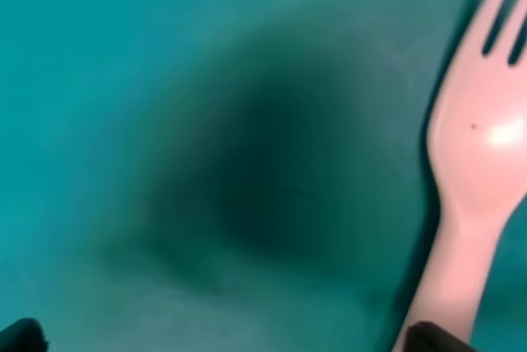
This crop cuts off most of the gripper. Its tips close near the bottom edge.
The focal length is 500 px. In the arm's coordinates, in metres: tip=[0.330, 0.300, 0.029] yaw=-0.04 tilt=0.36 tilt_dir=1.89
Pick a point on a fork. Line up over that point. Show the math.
Fork: pixel (497, 108)
Going straight down, the gripper lands at: (240, 294)
Offset right in the picture ≈ 0.055 m
Offset up in the picture ≈ 0.046 m
Picture right, in the arm's axes = (cos(yaw), sin(yaw)) = (cos(-0.04), sin(-0.04)) = (0.999, -0.040)
Picture up, in the arm's axes = (-sin(yaw), cos(yaw)) = (0.040, 0.999)
Move = offset right × picture right + offset up × picture up = 0.055 × (0.999, -0.040) + 0.046 × (0.040, 0.999) = (0.057, 0.044) m
Goal = tip + move = (0.330, 0.300) + (0.057, 0.044) = (0.387, 0.344) m
Length of the move = √(0.057² + 0.044²) = 0.072 m
Lined up already (within 0.02 m)? 0.072 ≥ 0.02, so no
